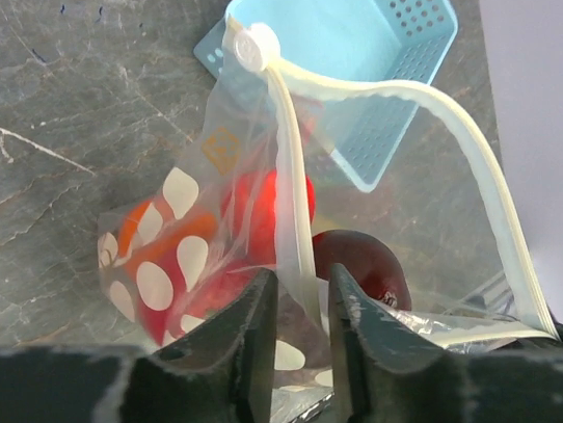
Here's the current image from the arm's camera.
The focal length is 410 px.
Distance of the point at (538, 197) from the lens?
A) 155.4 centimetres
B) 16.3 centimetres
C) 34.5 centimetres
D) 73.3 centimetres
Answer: D) 73.3 centimetres
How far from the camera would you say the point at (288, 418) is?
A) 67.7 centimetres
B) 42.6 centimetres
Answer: B) 42.6 centimetres
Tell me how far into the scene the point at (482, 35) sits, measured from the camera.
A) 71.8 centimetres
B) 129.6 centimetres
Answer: A) 71.8 centimetres
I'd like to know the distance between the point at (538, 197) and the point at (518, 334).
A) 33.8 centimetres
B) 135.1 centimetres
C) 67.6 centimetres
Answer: C) 67.6 centimetres
